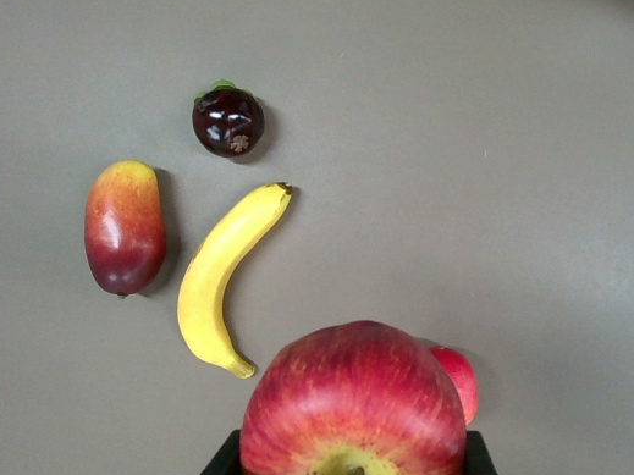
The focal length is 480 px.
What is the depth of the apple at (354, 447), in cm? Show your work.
True span ≈ 6.5 cm
Edges: (241, 447), (464, 447)
Apparent span = 464 − 241 = 223 px
Distance from the camera = focal length × true span / apparent span = 480 × 6.5 / 223 = 14.0 cm
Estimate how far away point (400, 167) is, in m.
0.45
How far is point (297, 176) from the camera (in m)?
0.45
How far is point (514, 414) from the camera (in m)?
0.48
